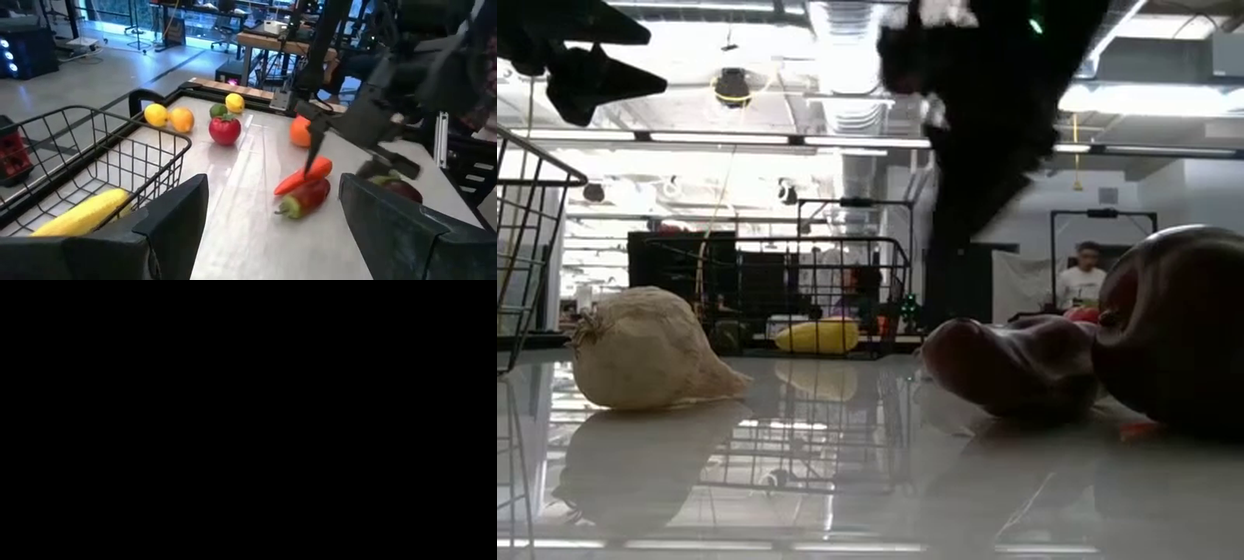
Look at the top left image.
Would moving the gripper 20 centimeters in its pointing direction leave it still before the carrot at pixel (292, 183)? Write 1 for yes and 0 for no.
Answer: 1
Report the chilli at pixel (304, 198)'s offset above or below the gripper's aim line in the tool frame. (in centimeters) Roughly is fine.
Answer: down: 17
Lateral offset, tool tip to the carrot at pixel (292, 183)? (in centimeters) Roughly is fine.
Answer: right: 6
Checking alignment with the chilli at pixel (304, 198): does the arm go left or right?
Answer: right
